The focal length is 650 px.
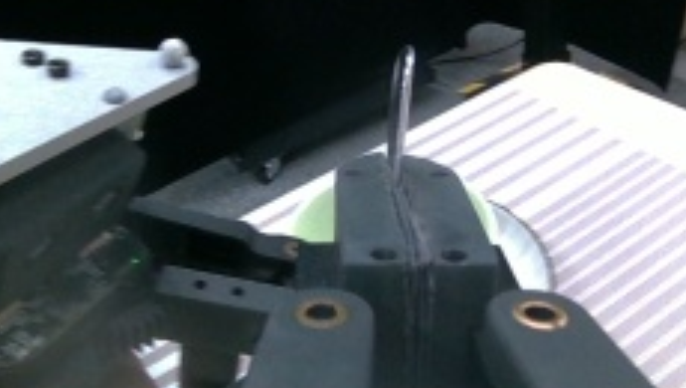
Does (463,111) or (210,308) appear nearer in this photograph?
(210,308)

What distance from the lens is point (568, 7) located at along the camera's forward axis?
5.213ft

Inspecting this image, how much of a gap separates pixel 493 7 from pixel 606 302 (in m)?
1.470

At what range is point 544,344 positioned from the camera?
0.067 m

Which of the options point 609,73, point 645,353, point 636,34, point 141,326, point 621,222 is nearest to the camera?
point 141,326

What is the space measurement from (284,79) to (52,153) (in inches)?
54.66

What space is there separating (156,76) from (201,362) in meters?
0.091

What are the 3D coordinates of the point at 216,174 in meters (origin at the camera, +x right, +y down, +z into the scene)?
(-0.320, -0.050, 1.629)

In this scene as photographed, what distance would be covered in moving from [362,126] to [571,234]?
1.268m

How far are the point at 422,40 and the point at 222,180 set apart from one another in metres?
0.620

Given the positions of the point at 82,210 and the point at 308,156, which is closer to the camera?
the point at 82,210

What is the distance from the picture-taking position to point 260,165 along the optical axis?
158.6 centimetres

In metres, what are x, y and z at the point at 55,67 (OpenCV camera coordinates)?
(-0.058, -0.026, 0.129)

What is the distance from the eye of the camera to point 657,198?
1.512ft

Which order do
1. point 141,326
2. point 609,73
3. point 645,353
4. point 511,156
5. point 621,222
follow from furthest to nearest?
point 609,73
point 511,156
point 621,222
point 645,353
point 141,326

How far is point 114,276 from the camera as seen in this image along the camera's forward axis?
157 mm

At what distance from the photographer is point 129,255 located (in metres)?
0.163

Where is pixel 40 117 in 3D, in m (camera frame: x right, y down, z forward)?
(-0.057, -0.014, 0.121)

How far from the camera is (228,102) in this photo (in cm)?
143.2

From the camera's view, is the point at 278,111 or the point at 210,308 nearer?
the point at 210,308

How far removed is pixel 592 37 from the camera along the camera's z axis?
1.571m

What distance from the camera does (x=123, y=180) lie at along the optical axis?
5.58 inches

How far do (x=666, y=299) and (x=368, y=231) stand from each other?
1.192 feet
